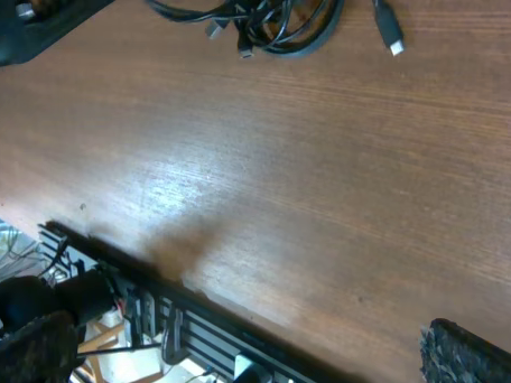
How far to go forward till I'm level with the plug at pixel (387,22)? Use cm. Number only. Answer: 19
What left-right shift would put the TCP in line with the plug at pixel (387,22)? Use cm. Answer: right by 9
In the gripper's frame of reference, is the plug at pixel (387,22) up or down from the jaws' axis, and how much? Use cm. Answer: up by 8
